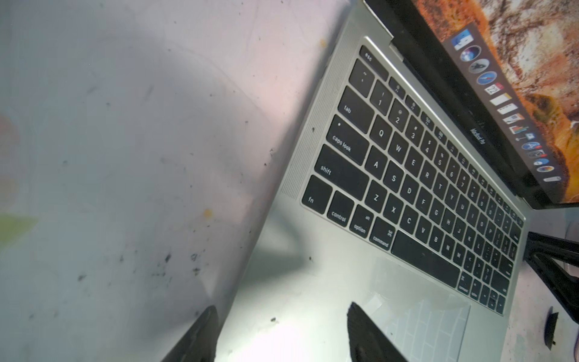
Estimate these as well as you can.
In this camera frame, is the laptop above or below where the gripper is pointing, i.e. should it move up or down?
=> up
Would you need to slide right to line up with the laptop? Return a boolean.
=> true
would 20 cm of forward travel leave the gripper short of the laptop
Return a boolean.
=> false
